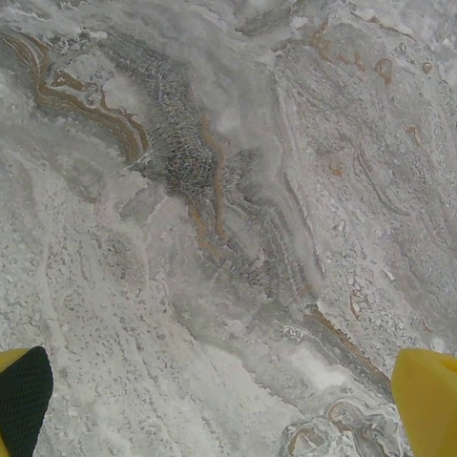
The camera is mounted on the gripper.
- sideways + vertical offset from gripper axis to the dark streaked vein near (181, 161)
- Left: 1.8 centimeters, then up: 2.3 centimeters
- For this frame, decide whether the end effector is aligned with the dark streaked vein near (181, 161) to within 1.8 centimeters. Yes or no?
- No
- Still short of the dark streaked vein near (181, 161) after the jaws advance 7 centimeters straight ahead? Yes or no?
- Yes
